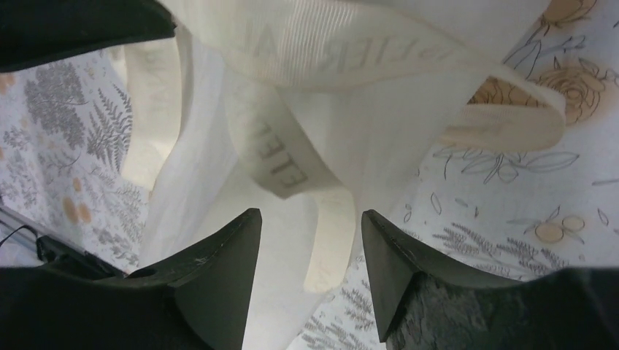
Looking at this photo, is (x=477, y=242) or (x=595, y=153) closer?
(x=595, y=153)

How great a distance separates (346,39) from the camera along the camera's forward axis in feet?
0.296

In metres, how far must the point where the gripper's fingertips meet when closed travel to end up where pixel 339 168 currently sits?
0.055

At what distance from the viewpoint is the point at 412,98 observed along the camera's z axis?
17.0 cm

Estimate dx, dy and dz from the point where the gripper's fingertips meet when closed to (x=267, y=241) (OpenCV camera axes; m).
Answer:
(-0.036, 0.033, 0.107)

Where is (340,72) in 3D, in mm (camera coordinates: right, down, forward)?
(9, -33, 97)

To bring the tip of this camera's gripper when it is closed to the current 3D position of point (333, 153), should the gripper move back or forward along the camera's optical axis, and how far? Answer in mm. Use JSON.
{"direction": "forward", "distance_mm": 43}

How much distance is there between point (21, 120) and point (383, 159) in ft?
1.739

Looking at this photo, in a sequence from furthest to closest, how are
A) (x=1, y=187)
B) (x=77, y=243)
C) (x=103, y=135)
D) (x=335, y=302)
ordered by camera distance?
(x=1, y=187)
(x=77, y=243)
(x=103, y=135)
(x=335, y=302)

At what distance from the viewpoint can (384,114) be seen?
178mm

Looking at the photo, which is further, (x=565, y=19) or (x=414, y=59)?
(x=565, y=19)

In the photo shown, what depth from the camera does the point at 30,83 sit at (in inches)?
15.93

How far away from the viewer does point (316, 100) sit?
0.182 meters

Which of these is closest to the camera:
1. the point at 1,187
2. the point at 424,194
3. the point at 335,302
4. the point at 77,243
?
the point at 424,194

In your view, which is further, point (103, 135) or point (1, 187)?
point (1, 187)

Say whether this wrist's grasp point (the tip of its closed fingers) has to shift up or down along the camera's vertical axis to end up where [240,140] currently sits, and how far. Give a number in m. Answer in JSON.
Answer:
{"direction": "up", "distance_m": 0.032}

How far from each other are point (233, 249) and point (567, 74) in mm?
162

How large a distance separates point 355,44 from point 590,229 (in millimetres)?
148

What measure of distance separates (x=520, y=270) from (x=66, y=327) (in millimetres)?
197

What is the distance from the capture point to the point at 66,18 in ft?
0.428

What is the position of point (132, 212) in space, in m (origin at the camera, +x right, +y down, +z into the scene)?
(-0.203, 0.038, 0.353)

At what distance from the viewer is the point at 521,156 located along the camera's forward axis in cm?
15.7

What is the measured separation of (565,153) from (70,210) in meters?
0.543

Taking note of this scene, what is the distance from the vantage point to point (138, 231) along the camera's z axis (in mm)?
357

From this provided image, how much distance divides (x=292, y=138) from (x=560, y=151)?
5.14 inches

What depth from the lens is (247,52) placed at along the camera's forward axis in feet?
0.312

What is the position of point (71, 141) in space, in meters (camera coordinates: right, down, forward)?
(-0.298, -0.047, 0.387)
